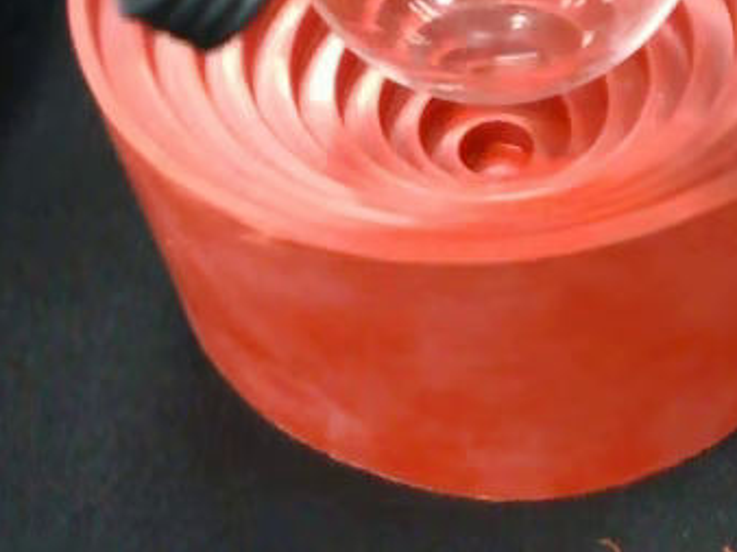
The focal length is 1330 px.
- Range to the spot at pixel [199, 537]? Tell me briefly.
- 160mm or so.
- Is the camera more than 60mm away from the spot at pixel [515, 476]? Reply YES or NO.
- YES
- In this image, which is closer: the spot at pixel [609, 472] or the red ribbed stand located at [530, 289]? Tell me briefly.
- The red ribbed stand located at [530, 289] is in front.
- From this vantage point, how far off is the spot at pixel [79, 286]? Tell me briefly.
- I'd say 183mm.
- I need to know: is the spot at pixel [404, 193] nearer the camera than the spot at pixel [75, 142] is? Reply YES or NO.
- YES
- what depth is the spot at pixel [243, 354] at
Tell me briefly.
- Looks like 157mm.
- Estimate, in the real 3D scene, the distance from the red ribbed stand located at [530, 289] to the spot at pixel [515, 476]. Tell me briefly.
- Just about 36mm.
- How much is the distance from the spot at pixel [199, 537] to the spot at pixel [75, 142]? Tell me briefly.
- 68mm
